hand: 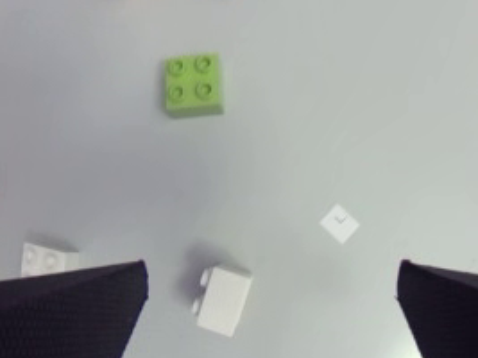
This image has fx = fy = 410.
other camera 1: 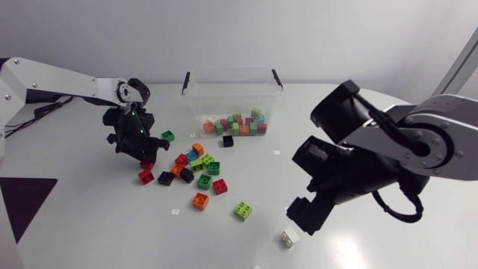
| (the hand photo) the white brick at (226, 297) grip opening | 0.02 meters |
